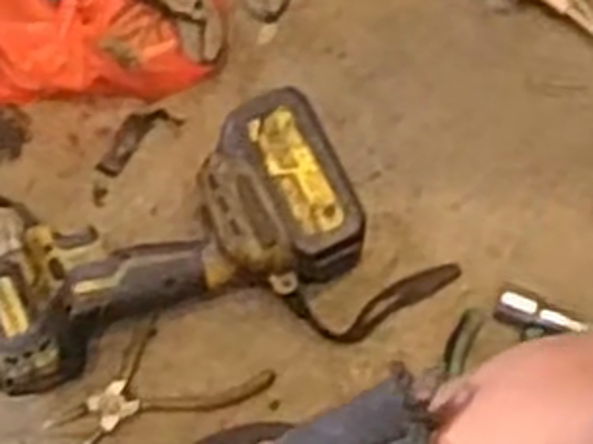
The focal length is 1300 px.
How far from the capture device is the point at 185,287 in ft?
2.786

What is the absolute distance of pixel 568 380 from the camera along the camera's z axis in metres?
0.480

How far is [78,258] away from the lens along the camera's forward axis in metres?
0.849

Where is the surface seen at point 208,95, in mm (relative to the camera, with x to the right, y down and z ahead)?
(-63, -90, 928)

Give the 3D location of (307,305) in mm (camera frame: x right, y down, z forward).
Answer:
(7, 55, 870)

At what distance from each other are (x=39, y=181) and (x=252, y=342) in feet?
0.622

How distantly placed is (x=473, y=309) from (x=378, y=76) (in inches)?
7.10

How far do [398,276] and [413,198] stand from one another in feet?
0.188

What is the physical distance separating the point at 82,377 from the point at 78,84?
0.195 metres

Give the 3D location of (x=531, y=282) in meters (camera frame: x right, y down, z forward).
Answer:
(0.159, 0.041, 0.898)

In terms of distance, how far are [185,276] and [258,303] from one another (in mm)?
60

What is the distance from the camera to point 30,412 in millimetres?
872

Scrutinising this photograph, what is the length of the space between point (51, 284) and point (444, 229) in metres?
0.272

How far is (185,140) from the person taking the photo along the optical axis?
3.000ft

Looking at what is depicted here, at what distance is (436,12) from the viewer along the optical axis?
0.947 metres

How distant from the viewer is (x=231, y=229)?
0.828 meters

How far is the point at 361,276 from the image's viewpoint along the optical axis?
0.894 meters

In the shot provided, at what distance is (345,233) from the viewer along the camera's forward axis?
81.9 centimetres
